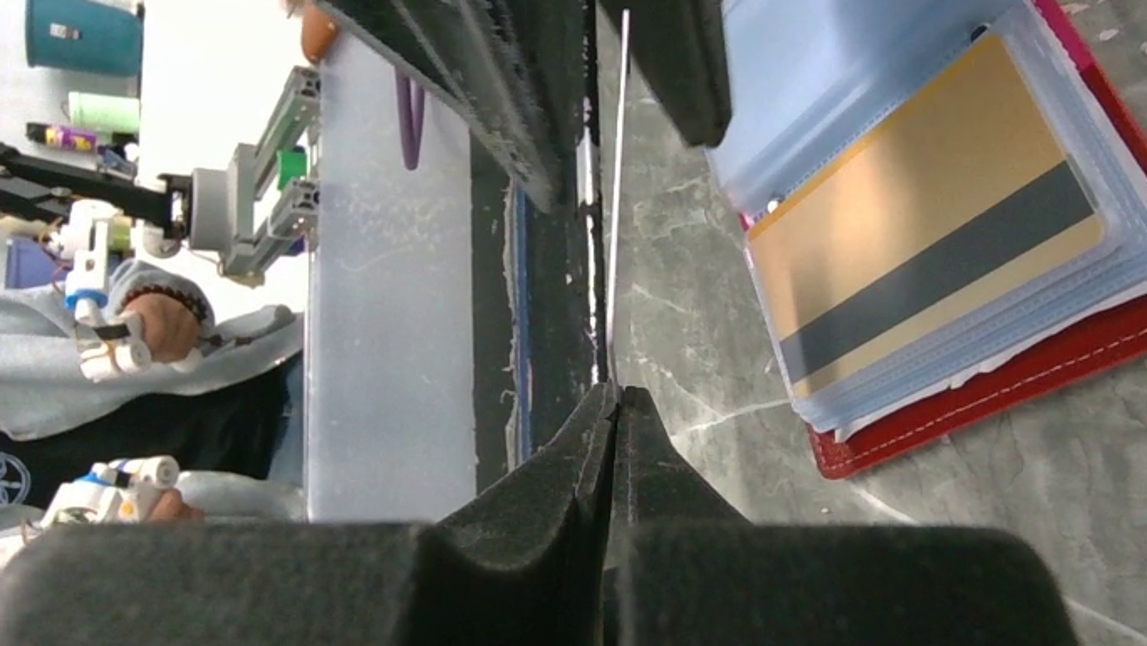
Euclidean distance the gold-tan card at x=943, y=213 to the grey strip at x=1045, y=207 (cm) ... 2
the gold-tan card longest dimension (cm) ... 8
